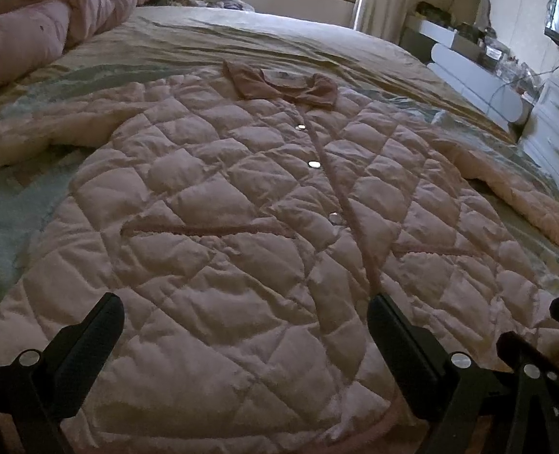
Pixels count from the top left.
Question: depth of the surface at (40, 179)
Measure in meters.
Answer: 0.275

Question: Distance of the surface at (196, 112) from camera < 0.7 metres?
Answer: yep

Question: So which is further, the surface at (109, 289) or the surface at (228, 42)?
Answer: surface at (228, 42)

Question: Using depth, how far is the surface at (121, 227) from the surface at (108, 48)? Measure in meters.
Answer: 0.804

Question: Estimate depth: the surface at (121, 227). Measure in meters.
Answer: 0.212

Question: Which object lies further away from the lens, the surface at (108, 48) or the surface at (426, 170)?
Answer: surface at (108, 48)

